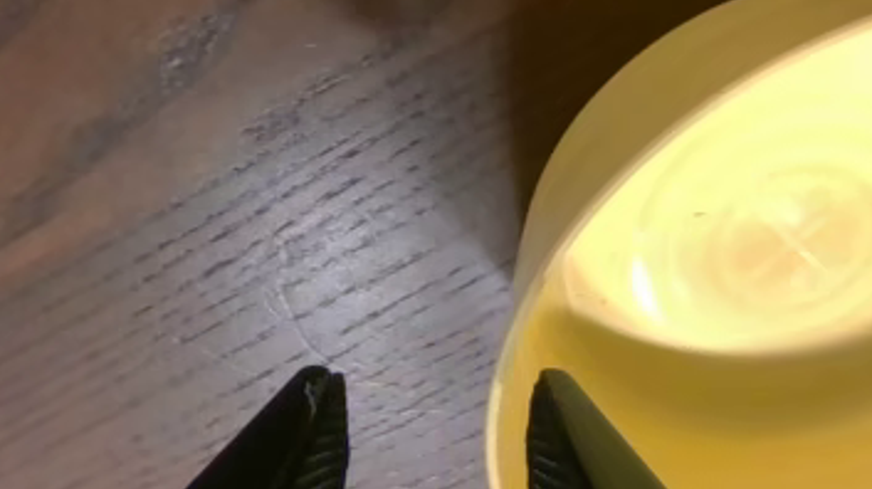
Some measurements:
The forward offset of the yellow cup located at x=870, y=258 from the gripper's fingertips along the gripper's axis is 50 millimeters.
The lateral correction needed for the yellow cup located at x=870, y=258 is to the right.
